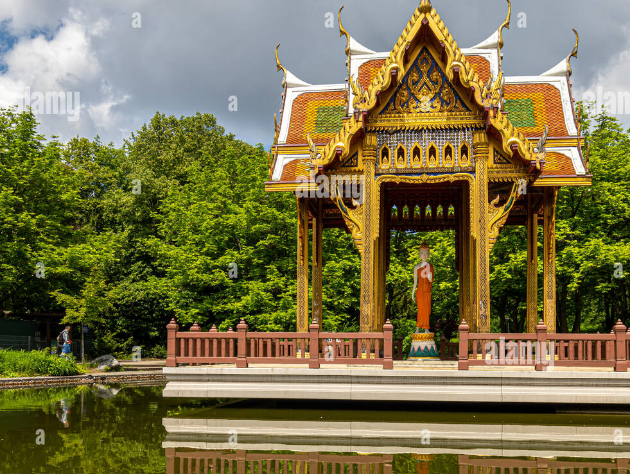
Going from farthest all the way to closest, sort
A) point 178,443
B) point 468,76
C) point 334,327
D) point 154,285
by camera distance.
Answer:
point 154,285, point 334,327, point 468,76, point 178,443

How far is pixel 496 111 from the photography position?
524 inches

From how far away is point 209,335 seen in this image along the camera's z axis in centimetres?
1302

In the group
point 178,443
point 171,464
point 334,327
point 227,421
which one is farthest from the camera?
point 334,327

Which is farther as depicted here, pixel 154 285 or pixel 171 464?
pixel 154 285

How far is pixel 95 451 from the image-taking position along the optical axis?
849 centimetres

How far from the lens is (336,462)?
7.64 metres

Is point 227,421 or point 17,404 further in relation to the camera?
point 17,404

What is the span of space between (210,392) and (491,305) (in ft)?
74.0

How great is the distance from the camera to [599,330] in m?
36.0

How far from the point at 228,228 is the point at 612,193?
15488 millimetres

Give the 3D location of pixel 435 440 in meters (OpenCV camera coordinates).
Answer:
(1.74, 2.94, 9.16)

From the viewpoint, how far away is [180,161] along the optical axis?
131 feet

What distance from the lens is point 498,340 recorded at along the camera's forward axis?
1249 centimetres

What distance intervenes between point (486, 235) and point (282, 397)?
18.0ft

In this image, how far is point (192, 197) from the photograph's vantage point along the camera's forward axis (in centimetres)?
3138

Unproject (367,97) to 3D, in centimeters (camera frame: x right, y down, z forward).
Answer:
(116, -307, 1372)

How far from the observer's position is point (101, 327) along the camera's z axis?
1159 inches

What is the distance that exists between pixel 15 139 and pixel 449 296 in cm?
2148

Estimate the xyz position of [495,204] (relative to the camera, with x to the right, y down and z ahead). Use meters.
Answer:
(4.51, -0.80, 15.66)

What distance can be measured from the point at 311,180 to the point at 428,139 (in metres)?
2.73

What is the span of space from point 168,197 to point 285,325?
13324 mm

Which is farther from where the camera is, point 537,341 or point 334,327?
point 334,327
